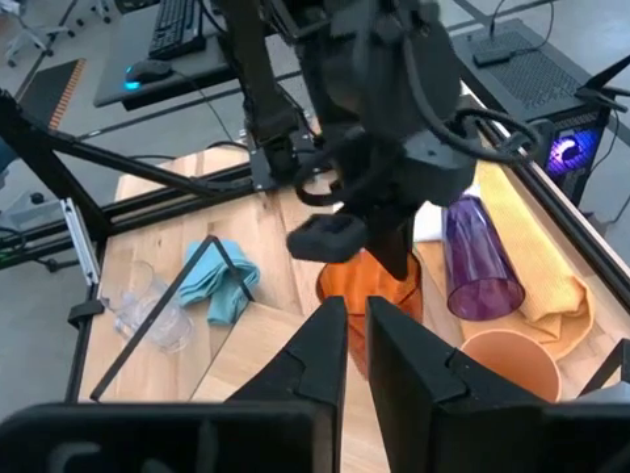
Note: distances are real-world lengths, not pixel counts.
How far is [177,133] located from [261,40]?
219.8cm

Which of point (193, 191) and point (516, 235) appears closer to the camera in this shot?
point (516, 235)

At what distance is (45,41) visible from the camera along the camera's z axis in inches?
166.87

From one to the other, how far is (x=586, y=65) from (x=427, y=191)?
259.6 cm

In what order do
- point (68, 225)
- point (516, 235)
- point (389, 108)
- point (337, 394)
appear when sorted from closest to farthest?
point (337, 394), point (389, 108), point (516, 235), point (68, 225)

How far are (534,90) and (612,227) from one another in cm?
80.2

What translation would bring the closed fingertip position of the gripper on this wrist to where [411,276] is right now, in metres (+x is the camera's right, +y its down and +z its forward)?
(0.075, 0.017, 0.273)

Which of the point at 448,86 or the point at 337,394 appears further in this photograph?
the point at 448,86

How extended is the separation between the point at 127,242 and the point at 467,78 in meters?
1.033

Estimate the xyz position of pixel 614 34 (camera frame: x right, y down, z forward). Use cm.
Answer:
(172.8, -116.1, 242.9)

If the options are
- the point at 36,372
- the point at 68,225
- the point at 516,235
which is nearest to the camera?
the point at 516,235

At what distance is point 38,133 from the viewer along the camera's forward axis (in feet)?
2.099

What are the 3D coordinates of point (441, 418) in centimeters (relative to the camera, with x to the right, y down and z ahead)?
(1.9, 2.7, 6.2)

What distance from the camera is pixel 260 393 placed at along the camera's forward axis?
6.0 cm

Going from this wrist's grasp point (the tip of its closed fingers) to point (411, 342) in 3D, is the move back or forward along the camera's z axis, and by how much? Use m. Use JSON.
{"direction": "back", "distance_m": 0.030}

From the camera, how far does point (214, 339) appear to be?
1.995ft

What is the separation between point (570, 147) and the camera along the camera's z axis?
111.1 cm

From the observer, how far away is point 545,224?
2.004ft

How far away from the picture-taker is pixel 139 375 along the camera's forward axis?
59.6 cm

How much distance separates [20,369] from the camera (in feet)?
5.599

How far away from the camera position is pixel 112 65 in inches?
46.18

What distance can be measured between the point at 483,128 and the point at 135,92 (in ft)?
2.674

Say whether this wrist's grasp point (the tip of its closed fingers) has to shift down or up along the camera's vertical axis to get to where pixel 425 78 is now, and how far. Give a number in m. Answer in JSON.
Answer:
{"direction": "up", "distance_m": 0.106}

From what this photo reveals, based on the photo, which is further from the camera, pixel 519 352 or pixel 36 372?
pixel 36 372

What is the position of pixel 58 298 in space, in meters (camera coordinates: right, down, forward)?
(-1.165, 0.283, 1.926)

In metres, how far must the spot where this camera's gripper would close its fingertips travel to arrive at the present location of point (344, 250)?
0.181

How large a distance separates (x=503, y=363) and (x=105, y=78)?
1180 millimetres
